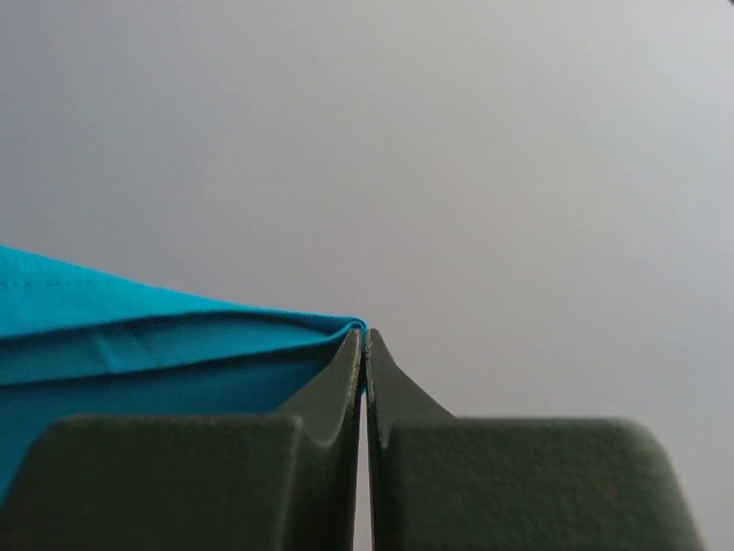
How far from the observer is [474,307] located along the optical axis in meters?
0.38

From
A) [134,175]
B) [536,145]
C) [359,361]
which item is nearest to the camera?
[359,361]

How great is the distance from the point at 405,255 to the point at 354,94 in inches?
5.60

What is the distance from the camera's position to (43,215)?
0.35m

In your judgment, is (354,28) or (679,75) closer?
(354,28)

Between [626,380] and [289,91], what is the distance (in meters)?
0.39

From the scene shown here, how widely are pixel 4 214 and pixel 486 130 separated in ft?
1.32

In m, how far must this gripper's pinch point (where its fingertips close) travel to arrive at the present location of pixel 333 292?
0.23

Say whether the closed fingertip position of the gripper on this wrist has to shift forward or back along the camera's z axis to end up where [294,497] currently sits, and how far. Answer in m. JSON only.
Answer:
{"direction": "back", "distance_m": 0.114}

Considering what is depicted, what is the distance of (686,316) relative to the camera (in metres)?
0.41

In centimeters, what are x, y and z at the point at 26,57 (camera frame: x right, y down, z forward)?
(-27.4, -17.9, 35.9)

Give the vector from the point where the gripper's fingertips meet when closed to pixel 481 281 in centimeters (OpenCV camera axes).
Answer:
(9.8, -1.8, 23.6)

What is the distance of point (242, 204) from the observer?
1.209ft

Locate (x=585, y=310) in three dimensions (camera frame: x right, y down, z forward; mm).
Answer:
(192, 26, 394)

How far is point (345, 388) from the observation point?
94 millimetres

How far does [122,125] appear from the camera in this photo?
0.36 meters

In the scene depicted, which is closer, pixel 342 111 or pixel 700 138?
pixel 342 111

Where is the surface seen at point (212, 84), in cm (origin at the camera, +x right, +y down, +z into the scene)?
(-12.7, -16.1, 36.8)

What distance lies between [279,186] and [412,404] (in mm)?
314

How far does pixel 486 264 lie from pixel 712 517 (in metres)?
0.31

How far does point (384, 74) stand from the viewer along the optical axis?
382 mm

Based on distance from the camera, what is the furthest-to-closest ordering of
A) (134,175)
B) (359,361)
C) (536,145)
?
(536,145) > (134,175) > (359,361)

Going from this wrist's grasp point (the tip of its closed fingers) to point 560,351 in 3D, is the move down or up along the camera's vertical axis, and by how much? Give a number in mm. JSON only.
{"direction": "down", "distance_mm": 43}

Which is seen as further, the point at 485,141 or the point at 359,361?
the point at 485,141

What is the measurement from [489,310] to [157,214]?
0.938ft

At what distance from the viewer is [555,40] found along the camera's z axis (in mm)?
399

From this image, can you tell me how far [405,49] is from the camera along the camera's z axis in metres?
0.38
